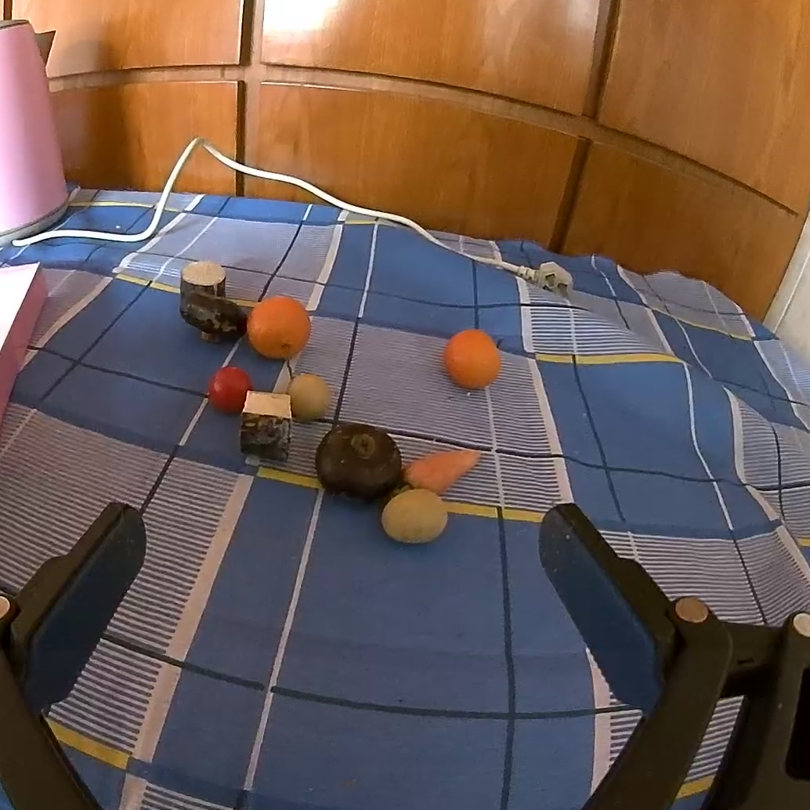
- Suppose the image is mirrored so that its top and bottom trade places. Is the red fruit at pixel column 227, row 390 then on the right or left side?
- left
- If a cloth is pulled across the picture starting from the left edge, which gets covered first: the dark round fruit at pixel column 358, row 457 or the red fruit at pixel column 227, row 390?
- the red fruit
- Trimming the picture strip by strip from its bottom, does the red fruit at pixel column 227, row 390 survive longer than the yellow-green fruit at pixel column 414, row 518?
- yes
